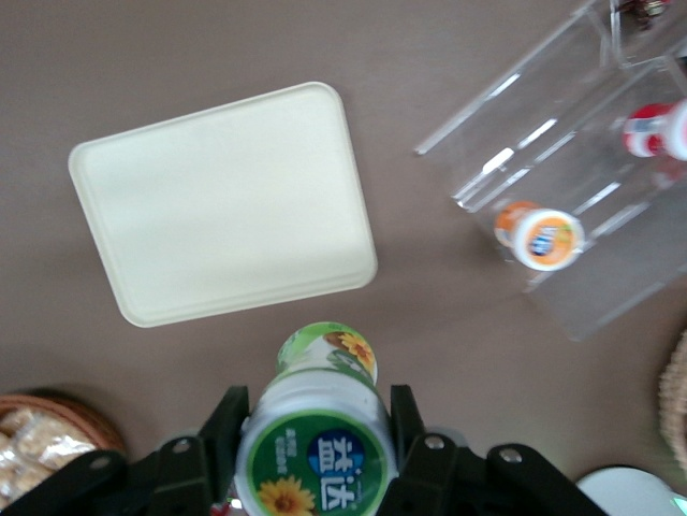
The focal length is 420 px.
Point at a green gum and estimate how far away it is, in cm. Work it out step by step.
Location: (317, 435)
Edge pixels: (248, 419), (388, 419)
Apparent span = 388 − 248 = 140 px
Actual span ≈ 4.5 cm
Distance from the camera = focal length × actual span ÷ apparent span = 420 × 4.5 ÷ 140 = 13.5 cm
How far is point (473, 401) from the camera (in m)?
0.593
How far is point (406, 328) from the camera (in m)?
0.575
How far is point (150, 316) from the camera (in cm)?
61.1
